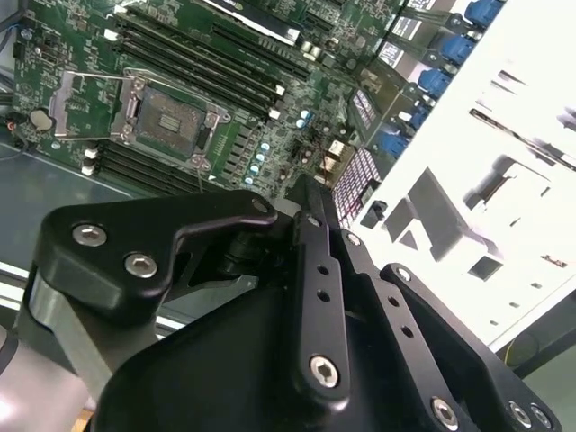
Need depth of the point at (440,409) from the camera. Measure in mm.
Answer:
64 mm.
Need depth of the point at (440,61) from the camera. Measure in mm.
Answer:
202 mm.
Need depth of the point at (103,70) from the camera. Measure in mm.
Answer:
320 mm.
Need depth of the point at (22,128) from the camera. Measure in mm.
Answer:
350 mm.
